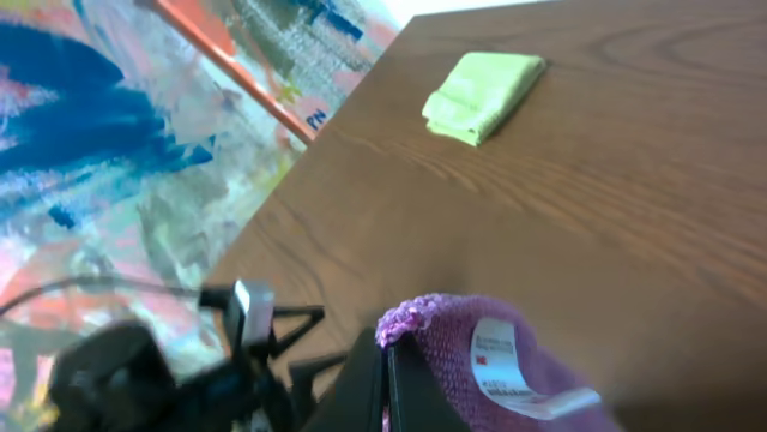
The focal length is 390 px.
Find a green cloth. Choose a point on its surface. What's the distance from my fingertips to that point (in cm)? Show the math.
Where the fingertips would meet: at (379, 357), depth ≈ 9.5 cm
Green cloth: at (491, 78), depth ≈ 55.1 cm
Forward = object depth − fingertip depth = 55.1 − 9.5 = 45.6 cm
Right of the fingertips ≈ 15.9 cm
Down from the fingertips ≈ -22.7 cm
Straight-line distance = √(forward² + right² + down²) = √(45.6² + 15.9² + (-22.7)²) = 53.4 cm
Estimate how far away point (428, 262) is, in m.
0.498
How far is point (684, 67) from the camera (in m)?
0.409
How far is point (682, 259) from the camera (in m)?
0.320
